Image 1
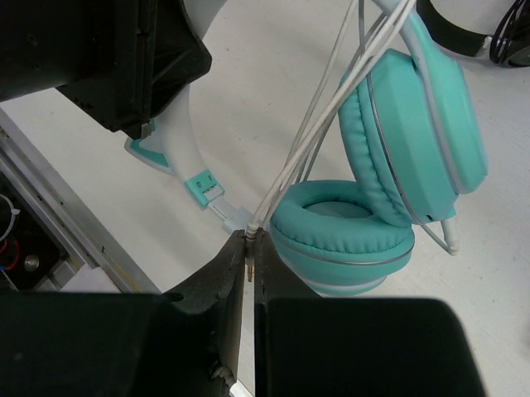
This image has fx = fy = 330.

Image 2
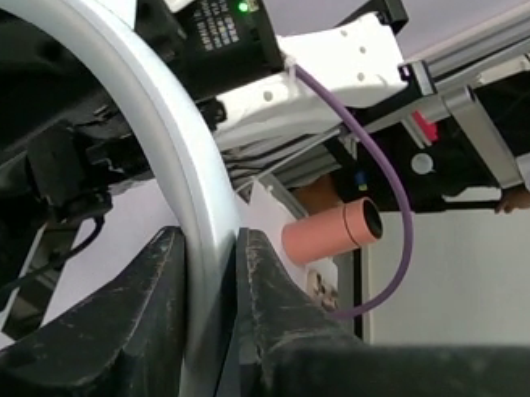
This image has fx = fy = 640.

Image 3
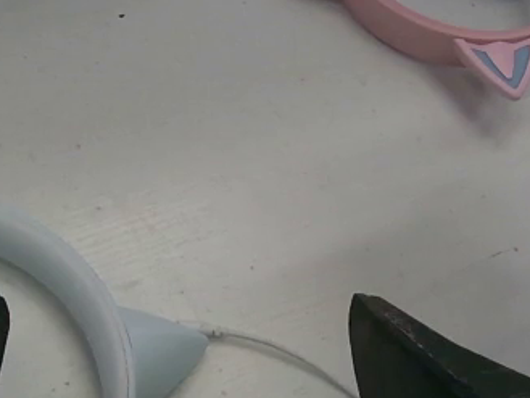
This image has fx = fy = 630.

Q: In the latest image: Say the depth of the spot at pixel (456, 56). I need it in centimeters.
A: 40.9 cm
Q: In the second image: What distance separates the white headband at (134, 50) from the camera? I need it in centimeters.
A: 13.8 cm
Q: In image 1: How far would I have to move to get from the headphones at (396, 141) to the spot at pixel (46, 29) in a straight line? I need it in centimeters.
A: 13.9 cm
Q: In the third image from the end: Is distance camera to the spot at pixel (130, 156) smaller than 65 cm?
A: yes
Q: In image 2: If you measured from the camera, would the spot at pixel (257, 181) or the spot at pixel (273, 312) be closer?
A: the spot at pixel (273, 312)
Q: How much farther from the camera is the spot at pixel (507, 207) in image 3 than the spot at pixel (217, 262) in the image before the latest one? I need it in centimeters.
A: 24.7 cm
